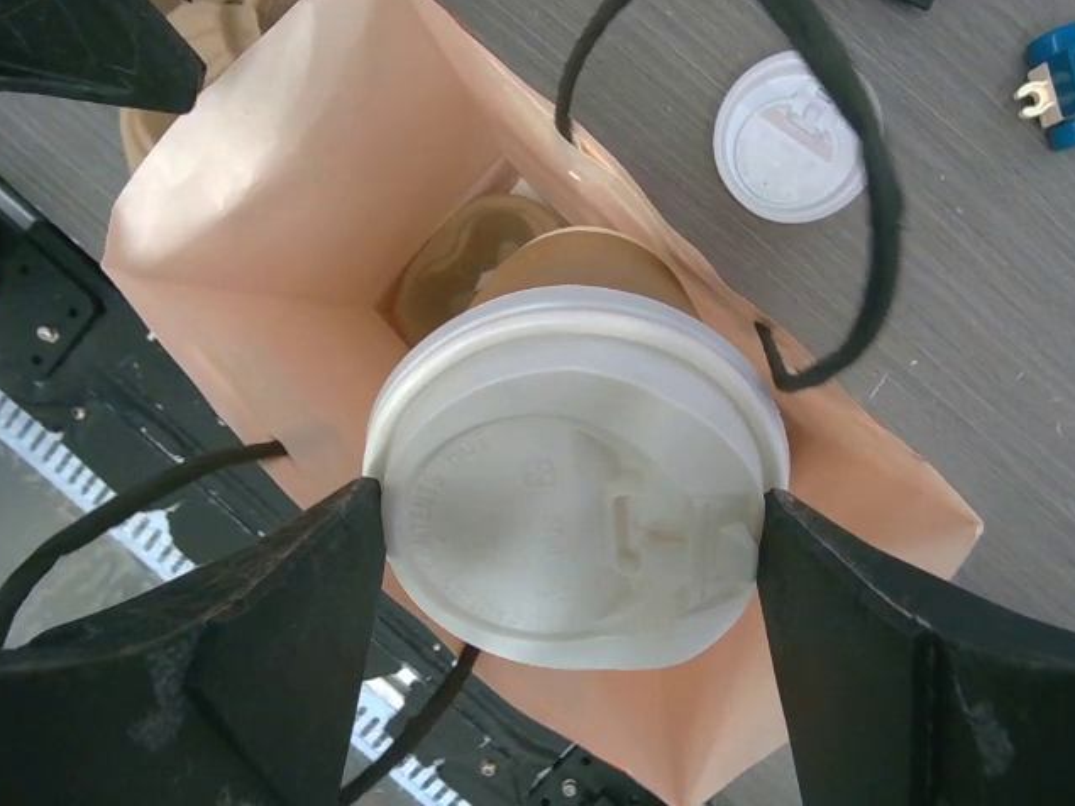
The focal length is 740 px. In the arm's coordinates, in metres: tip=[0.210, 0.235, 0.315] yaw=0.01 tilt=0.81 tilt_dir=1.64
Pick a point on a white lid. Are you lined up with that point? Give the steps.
White lid: pixel (576, 442)
Going straight down, the gripper lands at: (570, 497)
Offset right in the image ≈ 0.003 m
Offset up in the image ≈ 0.013 m
Image right, in the arm's axes = (cos(yaw), sin(yaw)) = (cos(0.01), sin(0.01)) = (1.000, 0.010)
Image up, in the arm's axes = (-sin(yaw), cos(yaw)) = (-0.010, 1.000)
Move = offset right × image right + offset up × image up = 0.003 × (1.000, 0.010) + 0.013 × (-0.010, 1.000) = (0.003, 0.013) m
New position = tip + move = (0.210, 0.235) + (0.003, 0.013) = (0.213, 0.248) m
Length of the move = √(0.003² + 0.013²) = 0.013 m
Lined up (within 0.02 m)? 0.013 < 0.02, so yes
